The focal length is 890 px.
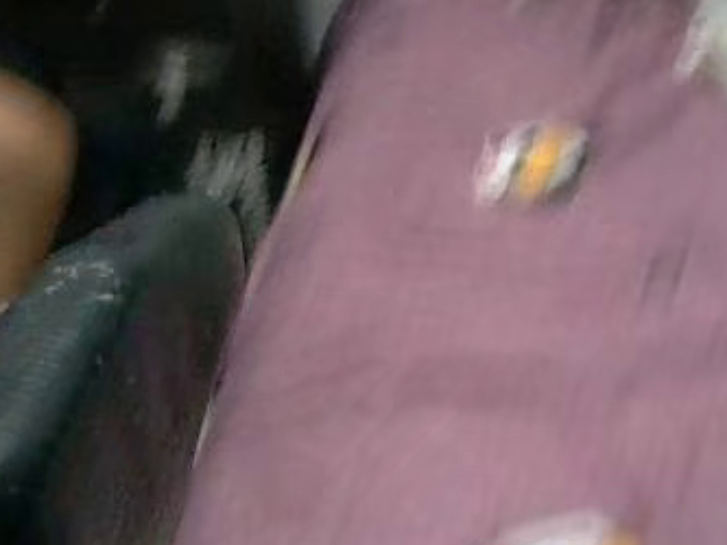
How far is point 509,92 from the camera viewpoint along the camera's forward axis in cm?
90.4

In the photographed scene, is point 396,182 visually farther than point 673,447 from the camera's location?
Yes

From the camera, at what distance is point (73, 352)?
0.068 metres

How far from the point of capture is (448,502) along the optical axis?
16.85 inches

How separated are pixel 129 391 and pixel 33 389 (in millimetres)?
10

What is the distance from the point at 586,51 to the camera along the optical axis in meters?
0.990

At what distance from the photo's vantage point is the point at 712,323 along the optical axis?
1.703 feet

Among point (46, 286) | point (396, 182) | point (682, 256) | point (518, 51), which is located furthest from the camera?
point (518, 51)

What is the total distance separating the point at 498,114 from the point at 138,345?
0.814 metres

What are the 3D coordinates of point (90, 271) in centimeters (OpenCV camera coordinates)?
(-2.2, 0.0, 7.7)

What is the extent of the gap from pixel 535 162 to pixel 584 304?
23.2 cm

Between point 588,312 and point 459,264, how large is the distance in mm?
112

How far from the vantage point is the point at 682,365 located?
1.604 feet

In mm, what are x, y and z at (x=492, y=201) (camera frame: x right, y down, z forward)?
(105, -58, 713)

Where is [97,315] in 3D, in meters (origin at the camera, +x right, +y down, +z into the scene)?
(-0.020, 0.003, 0.071)

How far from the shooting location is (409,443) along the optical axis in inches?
18.42

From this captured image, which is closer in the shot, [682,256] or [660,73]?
[682,256]

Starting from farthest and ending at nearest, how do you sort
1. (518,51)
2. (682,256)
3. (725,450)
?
(518,51)
(682,256)
(725,450)

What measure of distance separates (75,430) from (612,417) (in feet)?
1.408

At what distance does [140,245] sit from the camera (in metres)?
0.082

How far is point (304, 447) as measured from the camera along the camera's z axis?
0.487m

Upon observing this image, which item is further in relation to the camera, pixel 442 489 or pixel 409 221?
pixel 409 221

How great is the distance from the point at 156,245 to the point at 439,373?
43.8 centimetres
